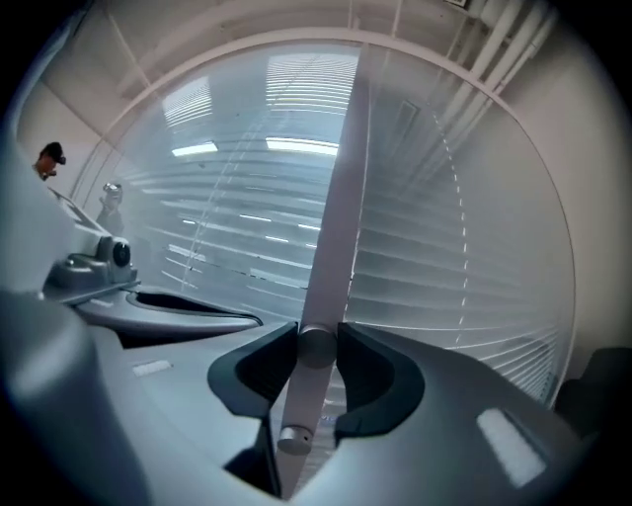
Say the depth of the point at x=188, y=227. Measured from the camera, the point at x=188, y=227 is 16.0 centimetres away.
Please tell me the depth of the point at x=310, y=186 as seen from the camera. The depth of the point at x=310, y=186 is 17.1 centimetres.
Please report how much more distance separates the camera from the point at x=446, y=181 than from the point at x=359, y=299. The camera's distance to the point at x=446, y=181 is greater than its distance to the point at x=359, y=299 by 3.1 centimetres.
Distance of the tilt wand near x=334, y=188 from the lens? Measured from the camera, the tilt wand near x=334, y=188 is 12.0 centimetres away.
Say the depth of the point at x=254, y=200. The photo places the point at x=254, y=200 at a depth of 16.6 centimetres.
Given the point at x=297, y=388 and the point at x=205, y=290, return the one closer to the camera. Of the point at x=205, y=290 and the point at x=297, y=388, the one nearer the lens is the point at x=297, y=388.
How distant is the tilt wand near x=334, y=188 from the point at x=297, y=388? In the real scene, the point at x=297, y=388 and the tilt wand near x=334, y=188 are separated by 16.6 centimetres, point to point.
